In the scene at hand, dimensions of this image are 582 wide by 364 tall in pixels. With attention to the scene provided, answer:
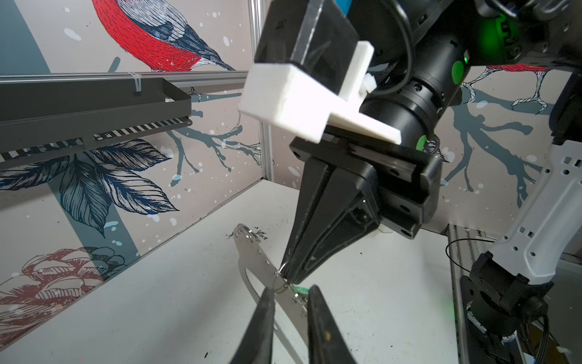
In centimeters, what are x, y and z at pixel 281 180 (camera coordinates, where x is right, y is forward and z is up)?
(-4.1, 98.9, -1.1)

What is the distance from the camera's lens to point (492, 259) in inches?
13.35

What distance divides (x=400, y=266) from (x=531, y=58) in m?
0.49

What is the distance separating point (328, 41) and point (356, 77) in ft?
0.07

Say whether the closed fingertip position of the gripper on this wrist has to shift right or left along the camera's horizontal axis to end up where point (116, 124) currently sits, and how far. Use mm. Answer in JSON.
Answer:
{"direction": "left", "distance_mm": 306}

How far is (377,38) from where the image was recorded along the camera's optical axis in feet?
0.45

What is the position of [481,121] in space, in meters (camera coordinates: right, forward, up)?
(0.487, 0.519, 0.133)

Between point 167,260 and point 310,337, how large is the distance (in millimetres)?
597

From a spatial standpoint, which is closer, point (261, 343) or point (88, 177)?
point (261, 343)

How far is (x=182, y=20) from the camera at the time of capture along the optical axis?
0.56 metres

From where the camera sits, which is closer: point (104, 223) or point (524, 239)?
point (524, 239)

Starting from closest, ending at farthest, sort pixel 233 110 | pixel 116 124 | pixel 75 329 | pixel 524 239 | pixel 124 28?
pixel 524 239, pixel 116 124, pixel 75 329, pixel 124 28, pixel 233 110

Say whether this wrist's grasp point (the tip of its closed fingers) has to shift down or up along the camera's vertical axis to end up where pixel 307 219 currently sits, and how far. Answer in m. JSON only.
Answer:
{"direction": "up", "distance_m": 0.024}

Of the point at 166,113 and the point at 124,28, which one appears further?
the point at 124,28

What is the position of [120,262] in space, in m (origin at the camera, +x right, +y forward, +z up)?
(-0.457, 0.551, -0.215)

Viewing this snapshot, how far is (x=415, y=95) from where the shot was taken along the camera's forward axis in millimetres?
142

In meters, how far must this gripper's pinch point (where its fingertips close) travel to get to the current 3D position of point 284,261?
0.05

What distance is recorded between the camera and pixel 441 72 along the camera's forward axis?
0.15 m

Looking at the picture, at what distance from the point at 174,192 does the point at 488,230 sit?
0.96 metres

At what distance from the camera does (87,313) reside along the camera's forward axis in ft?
1.42

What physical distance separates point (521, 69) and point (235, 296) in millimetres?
792

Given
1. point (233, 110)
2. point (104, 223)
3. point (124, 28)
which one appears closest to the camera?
point (124, 28)

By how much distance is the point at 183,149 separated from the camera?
2.132 ft

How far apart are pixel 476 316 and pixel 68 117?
762 mm

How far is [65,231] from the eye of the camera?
17.83 inches

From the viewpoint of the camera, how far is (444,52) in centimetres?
14.7

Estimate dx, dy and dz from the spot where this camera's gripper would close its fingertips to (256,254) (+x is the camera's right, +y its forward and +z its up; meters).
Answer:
(-0.024, 0.062, -0.004)
